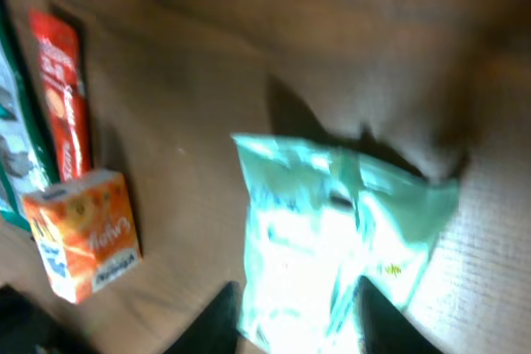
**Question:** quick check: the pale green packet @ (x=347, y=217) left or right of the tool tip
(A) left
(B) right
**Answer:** (B)

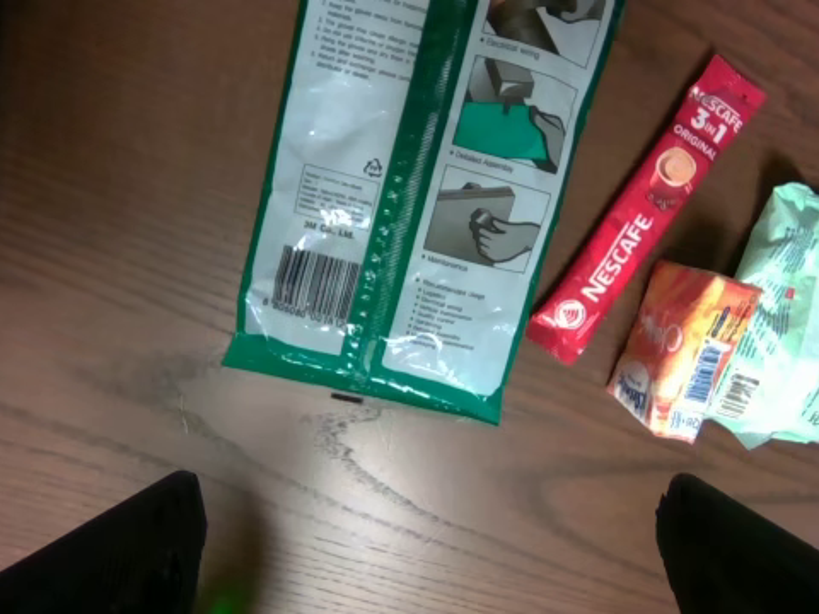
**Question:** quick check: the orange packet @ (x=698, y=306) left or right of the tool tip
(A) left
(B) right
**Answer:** (B)

